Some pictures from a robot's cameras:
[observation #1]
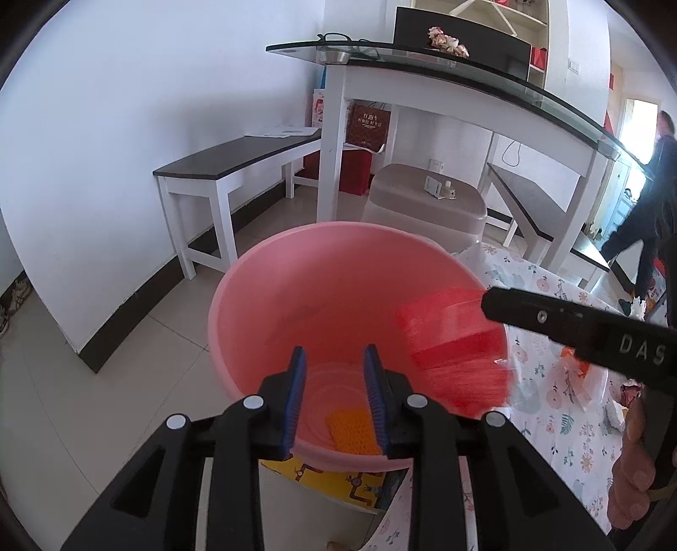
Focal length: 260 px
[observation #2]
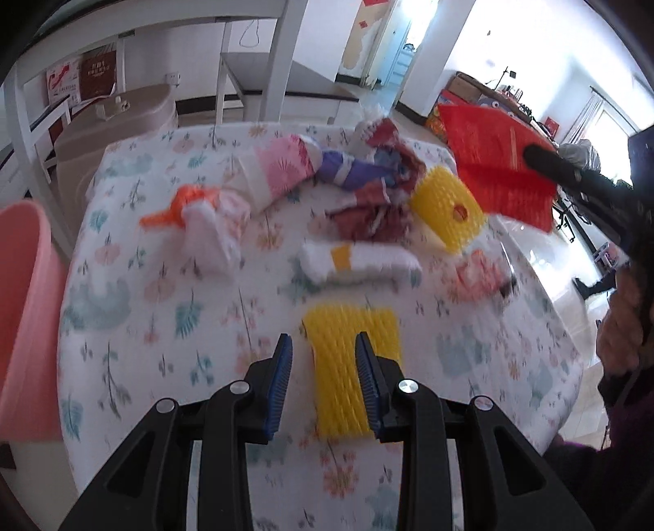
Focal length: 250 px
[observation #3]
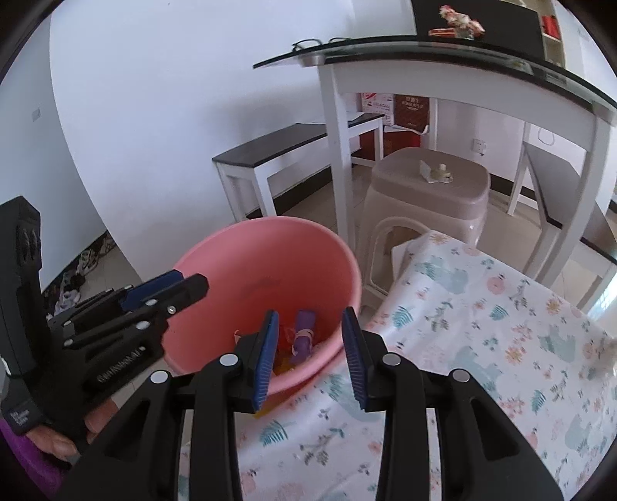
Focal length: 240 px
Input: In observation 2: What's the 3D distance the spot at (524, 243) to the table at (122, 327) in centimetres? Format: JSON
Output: {"value_cm": 223.8}
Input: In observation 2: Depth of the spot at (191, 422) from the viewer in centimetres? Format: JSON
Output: {"value_cm": 6.2}
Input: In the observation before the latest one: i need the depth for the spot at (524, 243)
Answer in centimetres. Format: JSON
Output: {"value_cm": 153.0}
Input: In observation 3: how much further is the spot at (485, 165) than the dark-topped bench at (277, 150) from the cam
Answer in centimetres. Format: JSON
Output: {"value_cm": 41.4}
